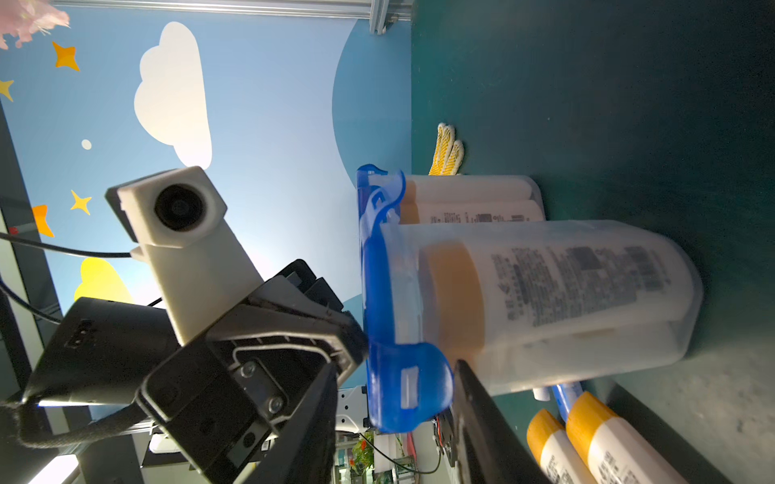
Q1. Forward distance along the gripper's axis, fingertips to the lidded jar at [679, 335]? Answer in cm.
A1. 2.6 cm

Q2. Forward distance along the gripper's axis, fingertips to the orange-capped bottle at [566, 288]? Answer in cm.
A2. 2.8 cm

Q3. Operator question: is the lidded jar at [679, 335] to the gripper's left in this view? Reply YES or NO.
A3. NO

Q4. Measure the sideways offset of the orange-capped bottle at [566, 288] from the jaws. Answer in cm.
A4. Right 7.3 cm

